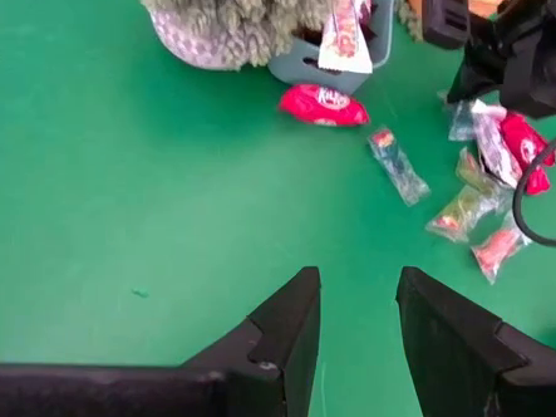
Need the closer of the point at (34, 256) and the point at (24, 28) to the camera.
the point at (34, 256)

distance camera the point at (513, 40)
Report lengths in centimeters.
around 31.2 centimetres

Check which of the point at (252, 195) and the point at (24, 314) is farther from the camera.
the point at (252, 195)

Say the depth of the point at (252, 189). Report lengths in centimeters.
around 31.7 centimetres

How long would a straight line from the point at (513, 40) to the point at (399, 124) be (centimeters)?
around 11.8 centimetres

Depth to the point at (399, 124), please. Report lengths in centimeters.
around 39.0 centimetres

